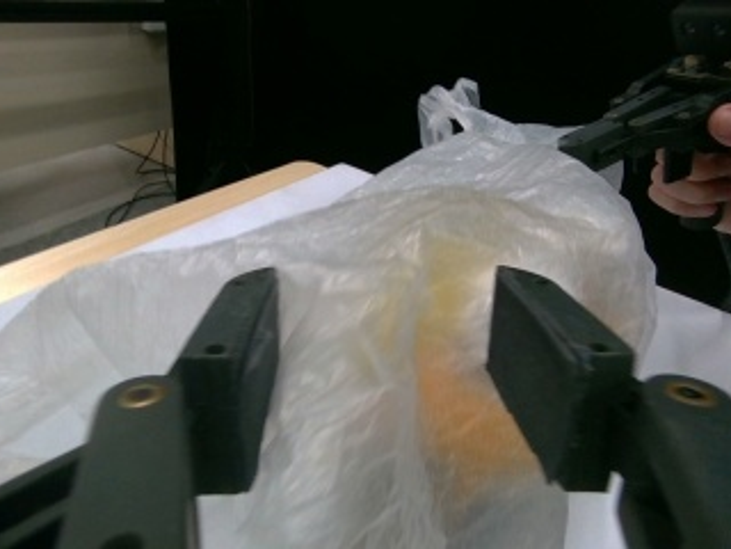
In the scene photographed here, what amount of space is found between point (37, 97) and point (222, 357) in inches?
69.40

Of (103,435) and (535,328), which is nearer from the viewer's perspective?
(103,435)

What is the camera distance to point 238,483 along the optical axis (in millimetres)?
77

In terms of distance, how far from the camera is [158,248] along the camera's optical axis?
1.382 ft

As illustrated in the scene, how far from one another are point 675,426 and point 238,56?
1521 mm

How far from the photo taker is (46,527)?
60 mm

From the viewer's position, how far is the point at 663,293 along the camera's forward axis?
52.5 cm

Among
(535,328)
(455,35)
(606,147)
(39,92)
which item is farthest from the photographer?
(39,92)

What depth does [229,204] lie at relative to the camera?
20.39 inches

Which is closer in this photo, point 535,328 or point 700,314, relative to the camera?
point 535,328

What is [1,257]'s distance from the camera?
1.454 metres

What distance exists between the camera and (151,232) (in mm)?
451

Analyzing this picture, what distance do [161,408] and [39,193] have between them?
6.610ft

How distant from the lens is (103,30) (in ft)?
5.001

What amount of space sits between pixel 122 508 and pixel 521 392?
6.9 centimetres

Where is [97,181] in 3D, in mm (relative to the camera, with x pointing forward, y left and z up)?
(1873, 1048, 362)

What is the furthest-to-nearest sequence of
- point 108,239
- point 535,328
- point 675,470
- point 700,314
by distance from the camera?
point 700,314, point 108,239, point 535,328, point 675,470

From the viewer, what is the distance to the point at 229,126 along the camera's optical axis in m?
1.501

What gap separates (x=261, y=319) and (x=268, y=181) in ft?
1.692

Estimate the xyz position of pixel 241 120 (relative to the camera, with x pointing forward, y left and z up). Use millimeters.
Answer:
(1479, 378, 467)

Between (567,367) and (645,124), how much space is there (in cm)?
26.3

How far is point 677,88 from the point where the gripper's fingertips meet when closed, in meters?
0.293

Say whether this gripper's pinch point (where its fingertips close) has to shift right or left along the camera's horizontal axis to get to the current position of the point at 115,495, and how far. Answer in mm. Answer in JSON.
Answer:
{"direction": "left", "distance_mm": 30}

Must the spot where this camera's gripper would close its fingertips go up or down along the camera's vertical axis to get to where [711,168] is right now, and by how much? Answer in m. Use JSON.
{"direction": "up", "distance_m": 0.072}

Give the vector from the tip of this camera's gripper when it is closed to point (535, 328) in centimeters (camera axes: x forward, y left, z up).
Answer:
(-2.5, -2.7, -0.2)

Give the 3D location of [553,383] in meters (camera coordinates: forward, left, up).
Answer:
(0.082, -0.030, -0.018)

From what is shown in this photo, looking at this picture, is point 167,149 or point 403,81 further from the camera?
point 167,149
